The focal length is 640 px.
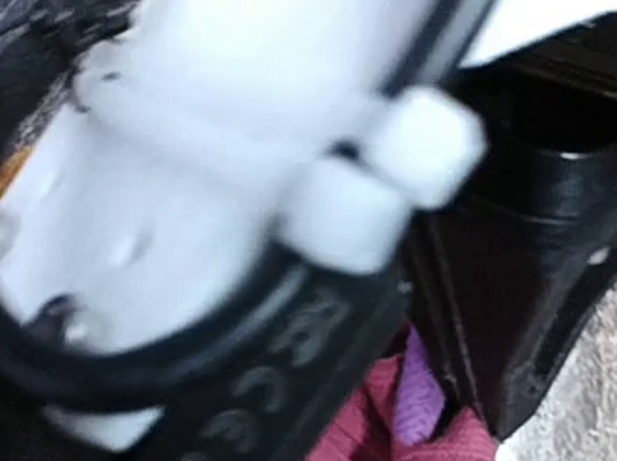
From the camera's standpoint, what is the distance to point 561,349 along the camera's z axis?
127mm

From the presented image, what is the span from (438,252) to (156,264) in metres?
0.054

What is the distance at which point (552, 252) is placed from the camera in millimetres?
76

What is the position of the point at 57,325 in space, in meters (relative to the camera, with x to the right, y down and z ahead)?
(-0.022, 0.008, 0.054)

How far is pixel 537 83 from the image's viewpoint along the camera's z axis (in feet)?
0.254

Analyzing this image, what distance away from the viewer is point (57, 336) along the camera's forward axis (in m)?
0.053

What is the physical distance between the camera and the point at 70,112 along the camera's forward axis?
0.070 meters

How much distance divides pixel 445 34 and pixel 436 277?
0.200ft

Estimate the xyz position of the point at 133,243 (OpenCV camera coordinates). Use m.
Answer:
(-0.015, 0.001, 0.054)

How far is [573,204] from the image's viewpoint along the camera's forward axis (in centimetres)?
7.2

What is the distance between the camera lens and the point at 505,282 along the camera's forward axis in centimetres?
8.7

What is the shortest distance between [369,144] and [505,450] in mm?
138

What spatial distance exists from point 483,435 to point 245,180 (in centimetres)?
10.0

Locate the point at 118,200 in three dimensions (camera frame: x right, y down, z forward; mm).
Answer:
(-17, -3, 57)

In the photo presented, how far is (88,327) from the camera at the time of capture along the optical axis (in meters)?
0.051

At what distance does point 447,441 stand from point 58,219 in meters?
0.096

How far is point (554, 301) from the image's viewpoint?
0.089m
